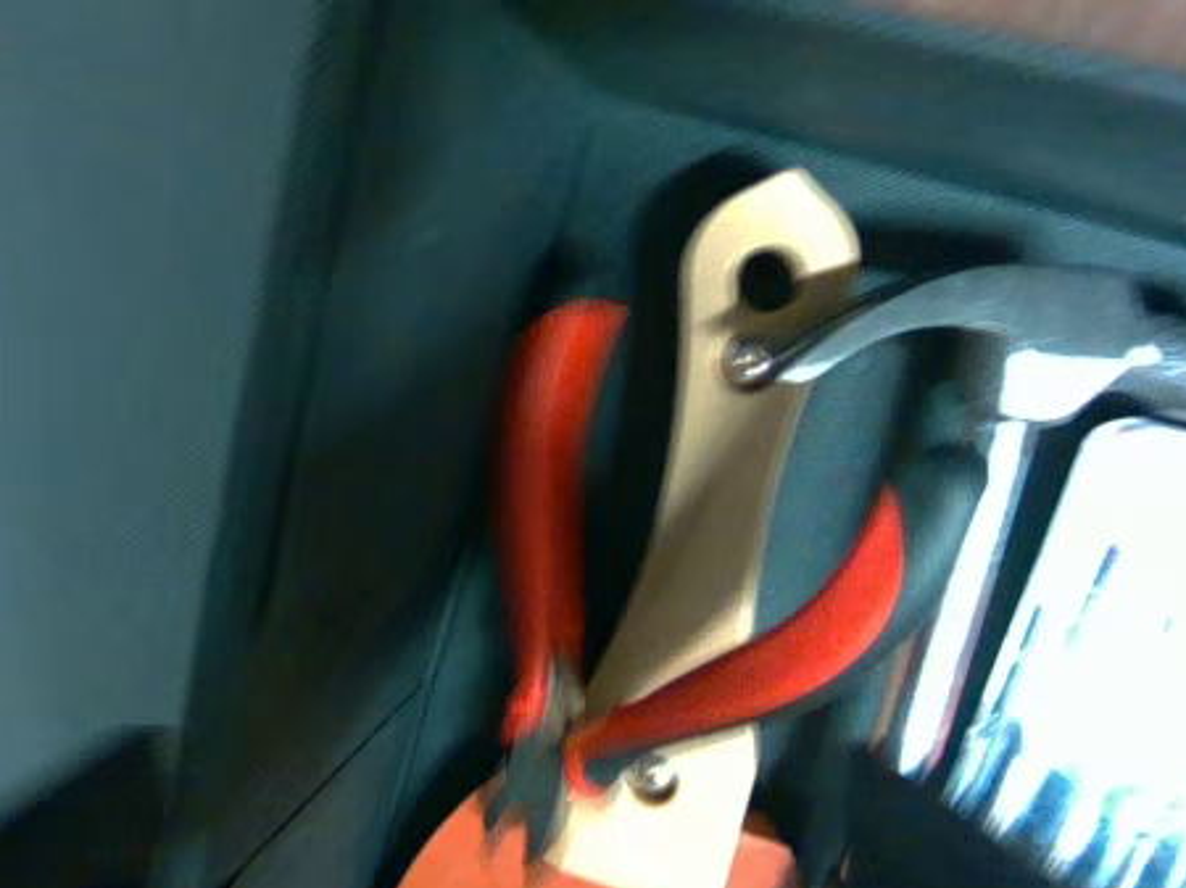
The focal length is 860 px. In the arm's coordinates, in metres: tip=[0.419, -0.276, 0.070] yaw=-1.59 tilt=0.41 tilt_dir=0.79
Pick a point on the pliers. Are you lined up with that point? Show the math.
Pliers: at (760, 681)
Spot straight below the gripper: (606, 605)
Error right in the image ≈ 0.027 m
Error up in the image ≈ -0.002 m
Image right, in the arm's axes = (cos(yaw), sin(yaw)) = (cos(-1.59), sin(-1.59)) = (-0.019, -1.000)
Image up, in the arm's axes = (-sin(yaw), cos(yaw)) = (1.000, -0.019)
Move = error right × image right + error up × image up = 0.027 × (-0.019, -1.000) + (-0.002) × (1.000, -0.019) = (-0.003, -0.027) m
Goal = tip + move = (0.419, -0.276) + (-0.003, -0.027) = (0.416, -0.303) m
Distance to move = √((-0.003)² + (-0.027)²) = 0.027 m
Lined up (within 0.02 m)? 0.027 ≥ 0.02, so no
